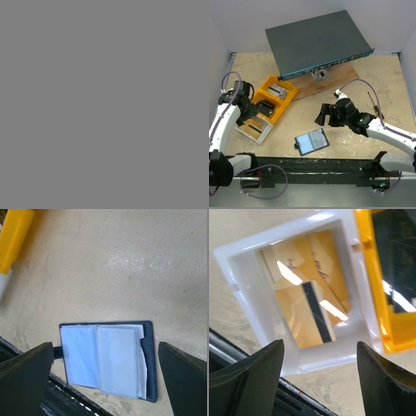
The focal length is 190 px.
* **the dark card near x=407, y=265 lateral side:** right
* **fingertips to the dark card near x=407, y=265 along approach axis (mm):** 95
